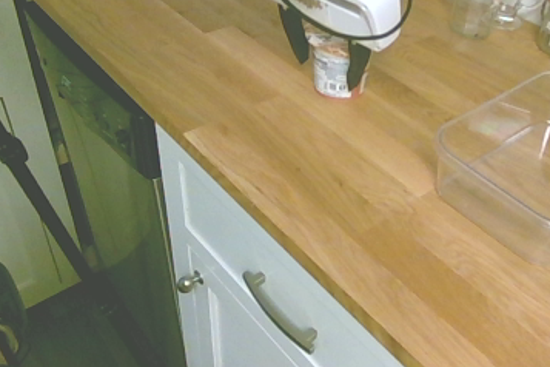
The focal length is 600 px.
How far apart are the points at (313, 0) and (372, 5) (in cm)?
9.4
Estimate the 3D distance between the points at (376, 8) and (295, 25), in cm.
16.2
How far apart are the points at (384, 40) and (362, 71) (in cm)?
10.1
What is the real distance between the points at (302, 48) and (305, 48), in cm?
0.7
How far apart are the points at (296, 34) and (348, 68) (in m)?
0.085
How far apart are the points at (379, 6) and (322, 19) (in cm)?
9.3
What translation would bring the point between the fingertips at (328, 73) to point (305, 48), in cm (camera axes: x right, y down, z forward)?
-3.0, -3.2, 0.2
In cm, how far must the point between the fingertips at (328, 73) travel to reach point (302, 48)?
4.7
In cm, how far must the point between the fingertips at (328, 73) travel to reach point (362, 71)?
6.0
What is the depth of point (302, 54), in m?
0.792
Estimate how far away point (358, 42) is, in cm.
68.9
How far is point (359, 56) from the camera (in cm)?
71.0
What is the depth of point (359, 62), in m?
0.721
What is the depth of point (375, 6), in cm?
61.9
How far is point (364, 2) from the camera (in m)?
0.618
